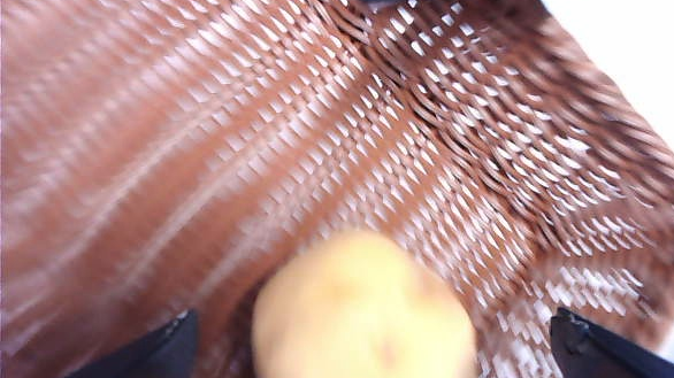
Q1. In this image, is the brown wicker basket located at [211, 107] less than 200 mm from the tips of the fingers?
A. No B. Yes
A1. B

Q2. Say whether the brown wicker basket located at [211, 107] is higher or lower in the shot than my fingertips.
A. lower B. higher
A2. B

